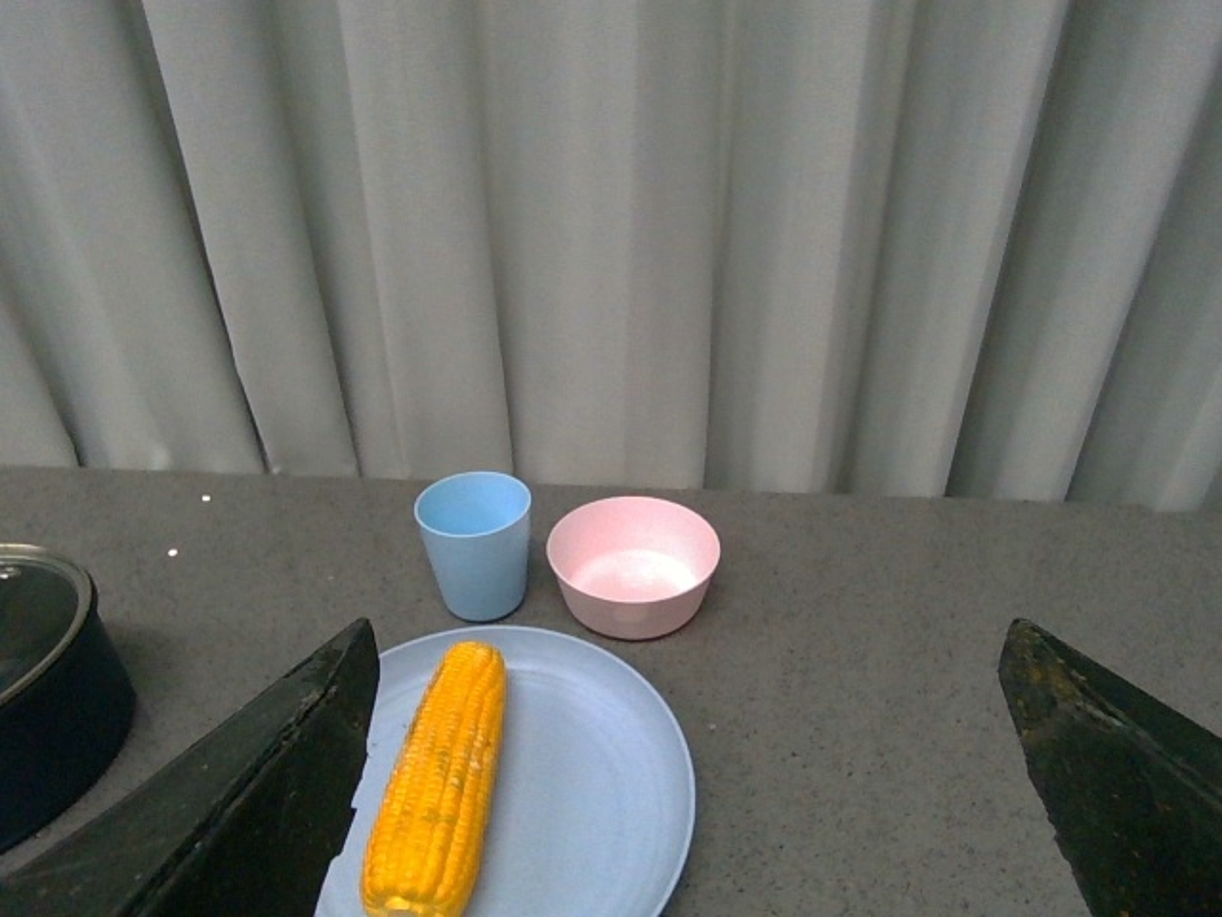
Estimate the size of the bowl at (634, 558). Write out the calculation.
Real size ≈ 11.3 cm
Opposite edges: (552, 568), (715, 568)
Size in the image = 715 - 552 = 163 px
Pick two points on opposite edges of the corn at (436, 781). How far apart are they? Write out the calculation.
Real size ≈ 4.9 cm
Opposite edges: (392, 773), (491, 791)
Size in the image = √((491 - 392)² + (791 - 773)²) = 101 px
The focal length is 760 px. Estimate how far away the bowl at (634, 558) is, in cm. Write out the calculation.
Distance from the camera = focal length · real size / size in the image = 760 · 11.3 / 163 = 52.7 cm
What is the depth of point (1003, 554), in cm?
59.4
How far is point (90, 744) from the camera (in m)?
0.41
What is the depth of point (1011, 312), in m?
0.62
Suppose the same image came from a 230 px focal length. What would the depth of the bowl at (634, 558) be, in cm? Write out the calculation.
Distance from the camera = focal length · real size / size in the image = 230 · 11.3 / 163 = 15.9 cm
